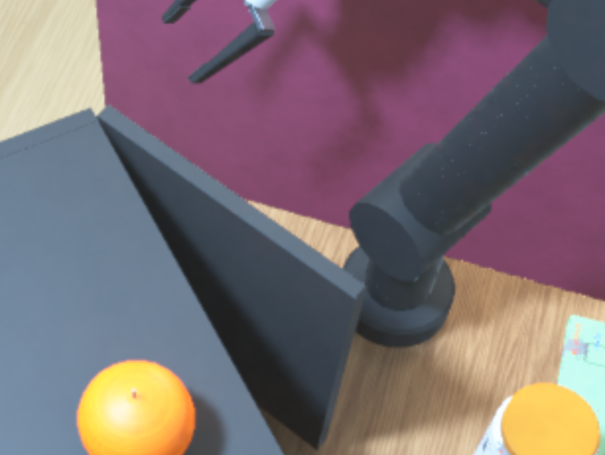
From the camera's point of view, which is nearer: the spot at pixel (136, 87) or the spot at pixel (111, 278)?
The spot at pixel (111, 278)

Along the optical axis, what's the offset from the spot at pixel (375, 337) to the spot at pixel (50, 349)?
-0.338 metres

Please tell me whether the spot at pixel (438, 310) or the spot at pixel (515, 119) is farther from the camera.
The spot at pixel (438, 310)

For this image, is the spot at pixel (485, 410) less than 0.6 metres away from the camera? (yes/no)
No

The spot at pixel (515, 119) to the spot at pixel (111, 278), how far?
0.300 metres

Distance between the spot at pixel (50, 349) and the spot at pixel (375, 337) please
0.416 metres

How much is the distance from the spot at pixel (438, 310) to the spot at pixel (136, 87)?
0.581 metres

